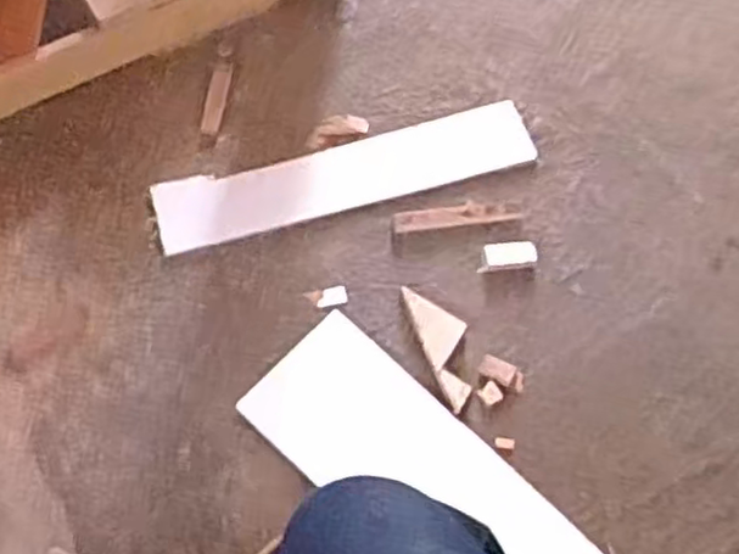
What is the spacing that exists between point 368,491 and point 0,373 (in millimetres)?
488

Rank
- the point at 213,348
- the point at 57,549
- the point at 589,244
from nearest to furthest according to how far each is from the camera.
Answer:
the point at 57,549
the point at 213,348
the point at 589,244

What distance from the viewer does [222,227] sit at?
3.276 ft

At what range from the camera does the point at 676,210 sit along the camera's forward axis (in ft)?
3.550

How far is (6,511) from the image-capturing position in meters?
0.859

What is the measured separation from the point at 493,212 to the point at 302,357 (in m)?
0.293

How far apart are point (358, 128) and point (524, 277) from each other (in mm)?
265

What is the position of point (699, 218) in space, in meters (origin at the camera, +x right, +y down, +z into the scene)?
(0.379, -0.068, 1.073)

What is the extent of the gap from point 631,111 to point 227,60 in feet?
1.682

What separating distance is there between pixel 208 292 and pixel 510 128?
42.9 cm

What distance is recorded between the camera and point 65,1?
38.91 inches

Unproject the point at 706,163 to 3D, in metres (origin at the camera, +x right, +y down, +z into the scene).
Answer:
(0.395, -0.135, 1.095)

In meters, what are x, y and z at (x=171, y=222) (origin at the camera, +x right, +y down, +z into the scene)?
(-0.234, -0.064, 1.000)

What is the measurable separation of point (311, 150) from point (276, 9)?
224mm

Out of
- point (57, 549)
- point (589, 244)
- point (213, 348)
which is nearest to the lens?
point (57, 549)

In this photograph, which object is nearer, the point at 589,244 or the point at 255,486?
the point at 255,486

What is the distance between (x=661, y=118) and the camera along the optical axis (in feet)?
3.719

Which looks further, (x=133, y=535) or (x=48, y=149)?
(x=48, y=149)

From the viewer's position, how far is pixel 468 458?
91.8cm

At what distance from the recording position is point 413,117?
43.16 inches

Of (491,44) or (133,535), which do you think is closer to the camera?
(133,535)

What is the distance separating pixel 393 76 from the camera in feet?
3.708

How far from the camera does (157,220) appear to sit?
1002 mm
